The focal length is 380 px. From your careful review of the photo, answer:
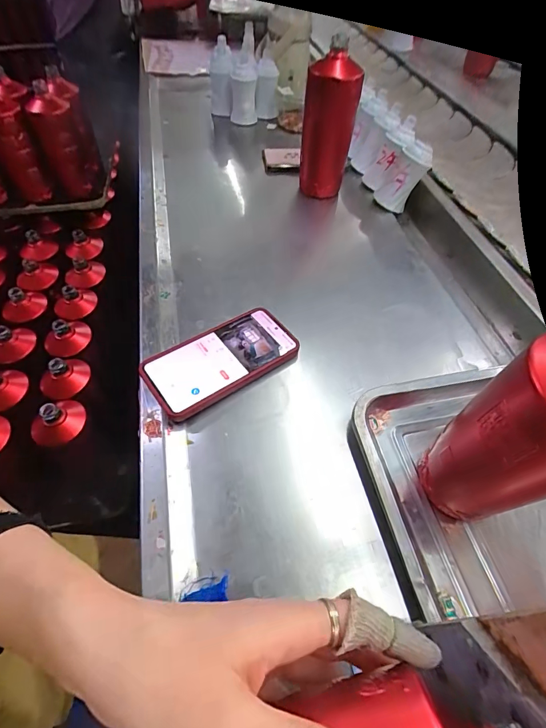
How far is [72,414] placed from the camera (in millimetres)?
584

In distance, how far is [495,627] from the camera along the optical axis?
20.0 centimetres

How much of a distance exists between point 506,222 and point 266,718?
2.241ft

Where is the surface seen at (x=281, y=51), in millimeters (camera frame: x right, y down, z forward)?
(20, -696, 838)

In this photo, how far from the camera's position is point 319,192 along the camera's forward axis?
0.697 metres

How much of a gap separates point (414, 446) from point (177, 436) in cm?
23.7

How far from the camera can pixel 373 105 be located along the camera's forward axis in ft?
2.451

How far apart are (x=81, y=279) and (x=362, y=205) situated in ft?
1.894

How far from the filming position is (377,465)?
0.340 m

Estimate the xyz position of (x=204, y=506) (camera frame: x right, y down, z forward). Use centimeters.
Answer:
(-6.1, 12.7, 33.5)

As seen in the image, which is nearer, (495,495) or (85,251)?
(495,495)

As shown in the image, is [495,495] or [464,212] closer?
[495,495]

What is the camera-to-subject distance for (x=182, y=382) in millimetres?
394

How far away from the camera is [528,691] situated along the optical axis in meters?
0.175

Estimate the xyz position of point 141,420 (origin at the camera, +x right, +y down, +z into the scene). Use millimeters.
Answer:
(-133, 57, 379)

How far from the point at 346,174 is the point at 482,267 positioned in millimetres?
326

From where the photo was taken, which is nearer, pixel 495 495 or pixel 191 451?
pixel 495 495

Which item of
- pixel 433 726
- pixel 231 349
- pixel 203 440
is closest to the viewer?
pixel 433 726

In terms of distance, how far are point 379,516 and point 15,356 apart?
0.660m

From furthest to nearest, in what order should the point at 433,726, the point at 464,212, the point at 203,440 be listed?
the point at 464,212, the point at 203,440, the point at 433,726

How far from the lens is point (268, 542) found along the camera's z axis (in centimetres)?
32.1

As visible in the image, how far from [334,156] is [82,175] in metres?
0.648

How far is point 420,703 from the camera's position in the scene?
0.567 feet
